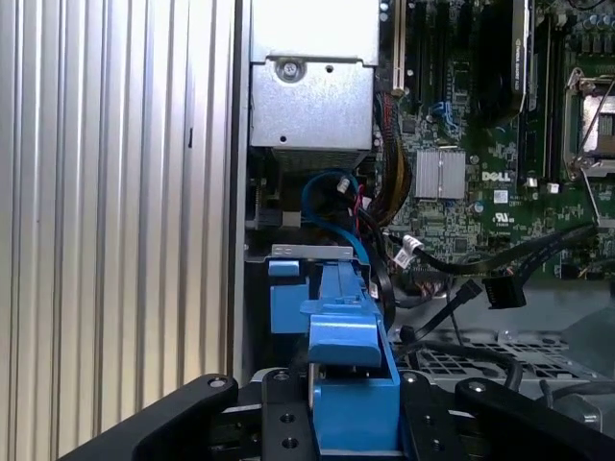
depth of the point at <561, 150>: 33.8 cm
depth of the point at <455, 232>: 34.2 cm
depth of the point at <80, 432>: 35.8 cm
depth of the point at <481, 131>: 33.9 cm
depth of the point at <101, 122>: 35.6 cm
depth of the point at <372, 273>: 25.1 cm
